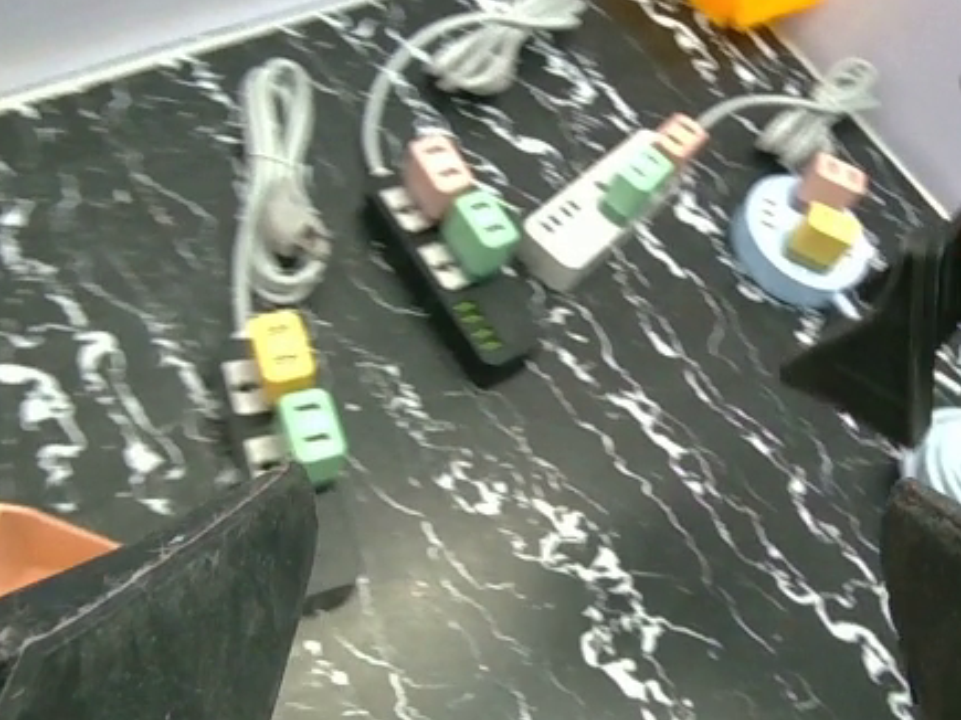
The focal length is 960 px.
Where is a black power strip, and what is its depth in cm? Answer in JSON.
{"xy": [480, 314], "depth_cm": 62.2}
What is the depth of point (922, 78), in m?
0.890
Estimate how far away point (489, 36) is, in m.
0.744
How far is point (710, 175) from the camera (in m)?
0.800
